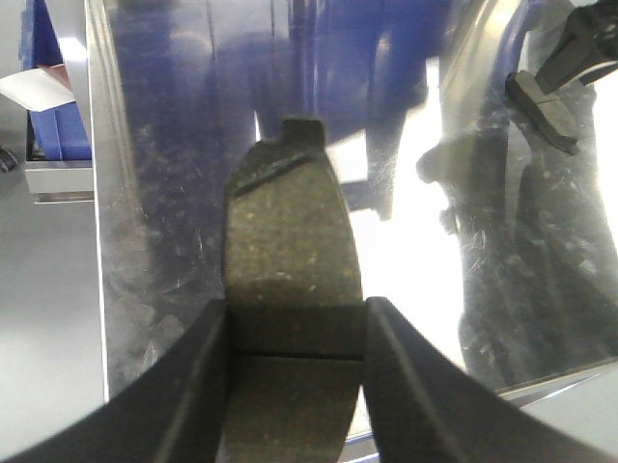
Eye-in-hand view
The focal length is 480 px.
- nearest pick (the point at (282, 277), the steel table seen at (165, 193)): The point at (282, 277)
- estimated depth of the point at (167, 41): 0.475 metres
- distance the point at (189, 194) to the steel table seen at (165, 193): 0.018 metres
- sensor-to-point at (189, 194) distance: 0.376 metres
